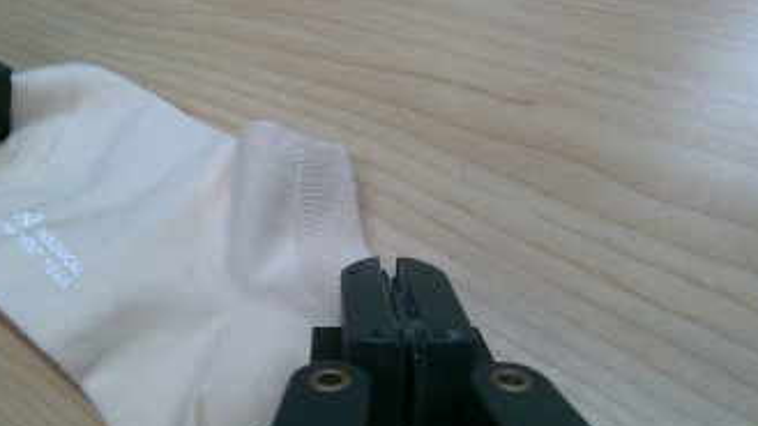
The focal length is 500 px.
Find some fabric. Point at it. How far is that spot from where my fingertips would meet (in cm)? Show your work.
Where the fingertips would meet: at (389, 302), depth ≈ 11.2 cm
Fabric: at (155, 236), depth ≈ 12.9 cm
Forward = object depth - fingertip depth = 12.9 - 11.2 = 1.7 cm
Right of the fingertips ≈ -5.9 cm
Down from the fingertips ≈ -1.6 cm
Straight-line distance = √(forward² + right² + down²) = √(1.7² + (-5.9)² + (-1.6)²) = 6.3 cm
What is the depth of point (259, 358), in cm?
9.7
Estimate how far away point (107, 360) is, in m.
0.127
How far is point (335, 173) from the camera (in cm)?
12.5
